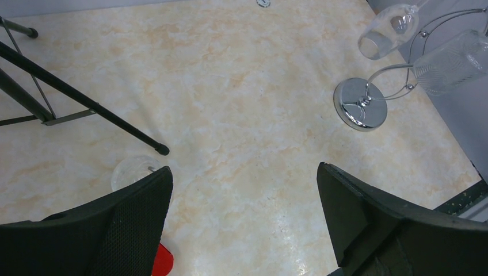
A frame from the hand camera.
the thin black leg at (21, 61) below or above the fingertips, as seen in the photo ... Above
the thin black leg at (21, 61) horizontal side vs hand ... Left
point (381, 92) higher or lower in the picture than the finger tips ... Higher
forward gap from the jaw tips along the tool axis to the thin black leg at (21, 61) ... 15.2 centimetres
